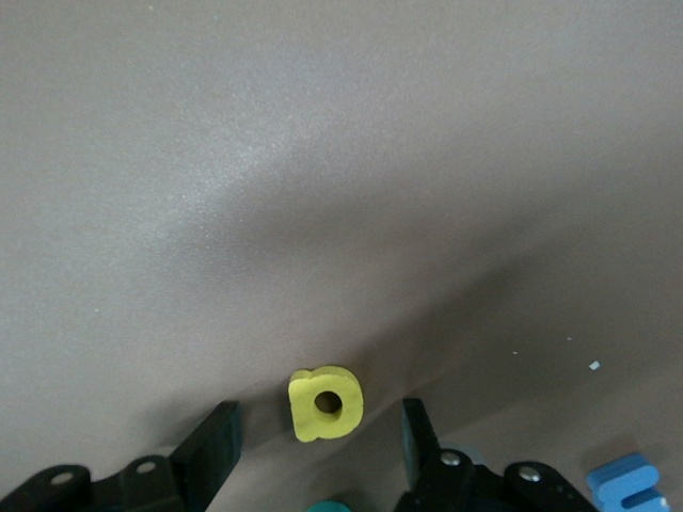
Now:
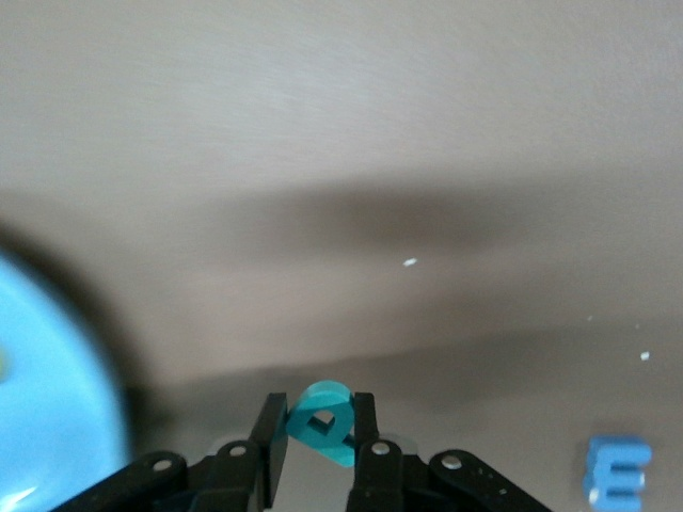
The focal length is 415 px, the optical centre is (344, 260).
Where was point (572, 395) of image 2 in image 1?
[540, 441]
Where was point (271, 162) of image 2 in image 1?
[103, 340]
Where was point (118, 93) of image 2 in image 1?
out of view
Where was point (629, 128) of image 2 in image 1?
[451, 152]
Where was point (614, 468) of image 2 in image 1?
[628, 503]
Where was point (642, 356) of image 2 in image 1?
[592, 369]
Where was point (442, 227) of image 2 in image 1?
[311, 330]
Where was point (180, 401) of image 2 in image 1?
out of view
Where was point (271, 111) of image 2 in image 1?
[79, 290]
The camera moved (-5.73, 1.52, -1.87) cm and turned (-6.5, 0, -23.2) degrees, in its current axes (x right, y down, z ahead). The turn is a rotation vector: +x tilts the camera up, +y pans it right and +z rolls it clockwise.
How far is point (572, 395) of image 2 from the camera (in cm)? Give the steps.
Same point in image 1: (540, 441)
Lens distortion: small
Without the rotation = (540, 441) rotated by (6.5, 0, 23.2) degrees = (457, 447)
Disparity in x = 457 − 572 = -115 px
Pixels from centre = 457 − 344 = 113 px
Depth = (focal length × move right − pixels from centre × move ahead) ÷ disparity = (415 × (-5.73) − 113 × (-1.87)) ÷ (-115) = (-2377.95 − (-211.31)) ÷ (-115) = -2166.64 ÷ (-115) = 18.8 cm
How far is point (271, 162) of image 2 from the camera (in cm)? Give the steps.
Same point in image 1: (103, 340)
Lens distortion: small
Without the rotation = (103, 340) rotated by (6.5, 0, 23.2) degrees = (101, 193)
Disparity in x = 101 − 271 = -170 px
Pixels from centre = 101 − 344 = -243 px
Depth = (focal length × move right − pixels from centre × move ahead) ÷ disparity = (415 × (-5.73) − (-243) × (-1.87)) ÷ (-170) = (-2377.95 − 454.41) ÷ (-170) = -2832.36 ÷ (-170) = 16.7 cm
